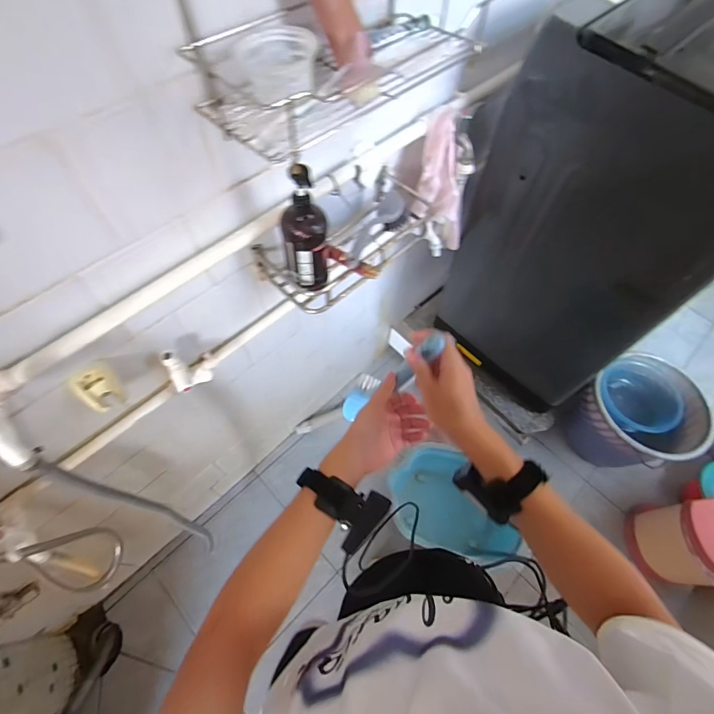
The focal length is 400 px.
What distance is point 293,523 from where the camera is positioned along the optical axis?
407 millimetres

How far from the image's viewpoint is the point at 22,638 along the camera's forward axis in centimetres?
104.3

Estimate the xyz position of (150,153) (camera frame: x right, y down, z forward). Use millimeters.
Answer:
(-236, -233, 454)

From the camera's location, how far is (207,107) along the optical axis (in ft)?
1.471

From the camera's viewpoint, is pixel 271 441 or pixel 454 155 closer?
pixel 454 155

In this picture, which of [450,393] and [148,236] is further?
[148,236]

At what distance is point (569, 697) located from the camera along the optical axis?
21.9cm

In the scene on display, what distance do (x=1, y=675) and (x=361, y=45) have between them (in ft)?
4.590

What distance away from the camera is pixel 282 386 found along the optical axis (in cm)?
117.7

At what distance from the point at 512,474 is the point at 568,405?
119.6 centimetres

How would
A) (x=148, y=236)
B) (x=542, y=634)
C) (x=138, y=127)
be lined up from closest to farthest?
(x=542, y=634) < (x=138, y=127) < (x=148, y=236)

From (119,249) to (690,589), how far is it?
5.628 ft

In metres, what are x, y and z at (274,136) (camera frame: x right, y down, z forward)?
(-0.085, -0.226, 0.404)

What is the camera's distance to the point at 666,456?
1.106 meters

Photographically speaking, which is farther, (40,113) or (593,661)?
(40,113)

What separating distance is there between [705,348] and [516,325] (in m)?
0.921

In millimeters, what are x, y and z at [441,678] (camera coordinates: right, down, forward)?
(50, 189, 235)

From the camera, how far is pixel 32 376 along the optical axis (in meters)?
0.498

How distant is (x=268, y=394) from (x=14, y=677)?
0.849 meters

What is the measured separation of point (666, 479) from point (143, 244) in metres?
1.655

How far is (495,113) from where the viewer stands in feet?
2.566

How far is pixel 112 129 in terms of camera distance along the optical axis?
0.413 m

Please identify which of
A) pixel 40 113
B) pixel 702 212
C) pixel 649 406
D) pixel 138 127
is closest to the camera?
pixel 40 113
